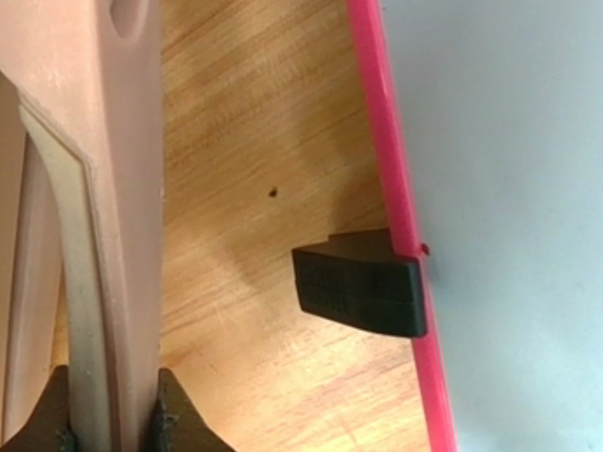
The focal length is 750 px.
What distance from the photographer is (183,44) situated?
16.1 cm

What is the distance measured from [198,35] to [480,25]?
0.201 feet

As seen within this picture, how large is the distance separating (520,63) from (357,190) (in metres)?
0.05

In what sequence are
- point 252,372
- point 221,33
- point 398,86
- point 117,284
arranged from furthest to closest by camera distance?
point 252,372
point 221,33
point 398,86
point 117,284

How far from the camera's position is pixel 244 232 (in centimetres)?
17.2

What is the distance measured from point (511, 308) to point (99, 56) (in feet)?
0.26

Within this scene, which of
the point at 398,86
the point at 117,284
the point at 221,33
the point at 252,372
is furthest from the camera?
the point at 252,372

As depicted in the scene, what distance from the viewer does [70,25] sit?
88 millimetres

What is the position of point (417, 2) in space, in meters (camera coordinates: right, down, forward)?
(0.016, -0.033, 0.122)

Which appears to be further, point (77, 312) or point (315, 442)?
point (315, 442)

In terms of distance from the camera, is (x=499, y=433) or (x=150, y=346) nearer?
(x=150, y=346)

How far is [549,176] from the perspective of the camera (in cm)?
12.8

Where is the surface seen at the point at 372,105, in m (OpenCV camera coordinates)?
(0.010, -0.019, 0.127)

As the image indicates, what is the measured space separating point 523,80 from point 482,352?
0.04 metres

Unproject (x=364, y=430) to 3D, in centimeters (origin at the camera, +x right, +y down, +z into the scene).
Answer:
(1.4, 4.8, 18.2)

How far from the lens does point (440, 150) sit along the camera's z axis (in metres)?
0.13

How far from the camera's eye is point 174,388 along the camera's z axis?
0.13 m

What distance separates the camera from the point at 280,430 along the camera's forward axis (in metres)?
0.19

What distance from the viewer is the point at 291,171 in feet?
0.54

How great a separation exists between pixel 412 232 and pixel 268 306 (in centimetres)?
5.5

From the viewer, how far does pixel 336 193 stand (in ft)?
0.54

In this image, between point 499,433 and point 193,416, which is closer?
point 193,416

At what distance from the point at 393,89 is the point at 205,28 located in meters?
0.05
